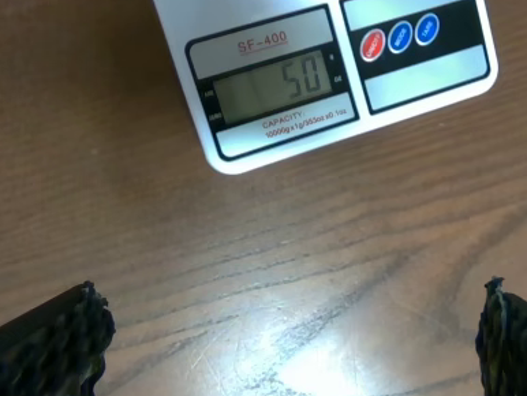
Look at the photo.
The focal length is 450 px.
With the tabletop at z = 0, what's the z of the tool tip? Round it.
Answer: 12 centimeters
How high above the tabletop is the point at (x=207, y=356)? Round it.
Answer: 0 centimeters
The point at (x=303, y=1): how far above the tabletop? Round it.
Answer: 2 centimeters
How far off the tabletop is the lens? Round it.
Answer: 22 centimeters
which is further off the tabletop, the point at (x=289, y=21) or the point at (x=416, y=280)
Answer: the point at (x=289, y=21)
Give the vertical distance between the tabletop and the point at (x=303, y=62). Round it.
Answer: 2 centimeters
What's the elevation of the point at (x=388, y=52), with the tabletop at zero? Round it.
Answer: 2 centimeters
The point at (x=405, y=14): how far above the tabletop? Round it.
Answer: 2 centimeters
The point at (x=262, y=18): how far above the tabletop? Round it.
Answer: 2 centimeters
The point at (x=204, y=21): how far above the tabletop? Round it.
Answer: 2 centimeters
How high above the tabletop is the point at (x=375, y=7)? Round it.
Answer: 2 centimeters
